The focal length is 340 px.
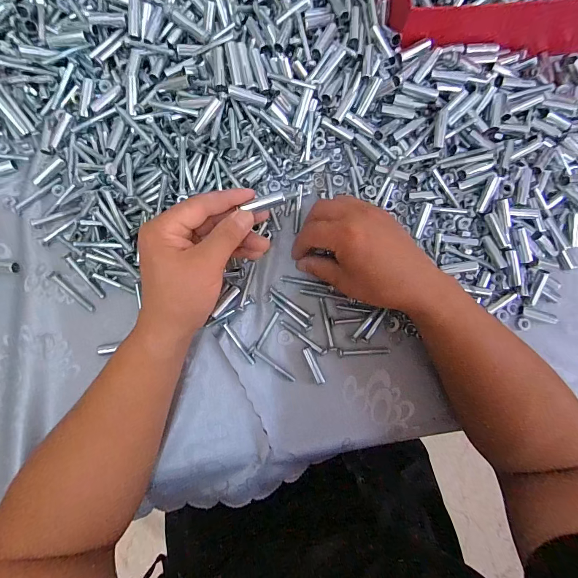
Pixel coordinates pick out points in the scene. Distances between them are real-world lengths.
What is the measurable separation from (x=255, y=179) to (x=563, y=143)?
1.140 feet

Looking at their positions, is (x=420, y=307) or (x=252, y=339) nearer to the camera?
(x=420, y=307)

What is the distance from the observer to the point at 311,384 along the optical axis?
345 mm

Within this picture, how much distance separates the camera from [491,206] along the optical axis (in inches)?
14.22

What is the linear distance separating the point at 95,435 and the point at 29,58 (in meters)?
0.383

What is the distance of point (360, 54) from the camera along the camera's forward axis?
35.7 centimetres

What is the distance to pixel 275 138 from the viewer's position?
0.363 metres

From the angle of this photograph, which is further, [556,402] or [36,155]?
[36,155]

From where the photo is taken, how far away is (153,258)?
0.253 m

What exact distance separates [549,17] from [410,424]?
1.555ft

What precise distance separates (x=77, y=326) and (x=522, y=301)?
0.468 meters

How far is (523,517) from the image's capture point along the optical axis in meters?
0.304

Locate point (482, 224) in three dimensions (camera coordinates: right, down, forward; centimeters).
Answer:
(20.9, -6.9, 36.4)

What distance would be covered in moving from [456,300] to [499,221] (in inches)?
5.19

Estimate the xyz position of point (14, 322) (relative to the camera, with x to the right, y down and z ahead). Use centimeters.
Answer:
(-27.2, 3.3, 33.4)

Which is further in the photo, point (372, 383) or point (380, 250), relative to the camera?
point (372, 383)

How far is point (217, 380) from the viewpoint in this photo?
34.0cm

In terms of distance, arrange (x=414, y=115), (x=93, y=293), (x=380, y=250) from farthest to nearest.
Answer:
(x=414, y=115)
(x=93, y=293)
(x=380, y=250)

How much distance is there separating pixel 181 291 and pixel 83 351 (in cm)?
16.3

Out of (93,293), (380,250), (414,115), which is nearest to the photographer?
(380,250)

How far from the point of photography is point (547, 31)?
1.278 feet

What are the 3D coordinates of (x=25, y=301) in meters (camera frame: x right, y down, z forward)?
(-0.264, 0.012, 0.338)

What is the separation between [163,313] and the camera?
25.9cm
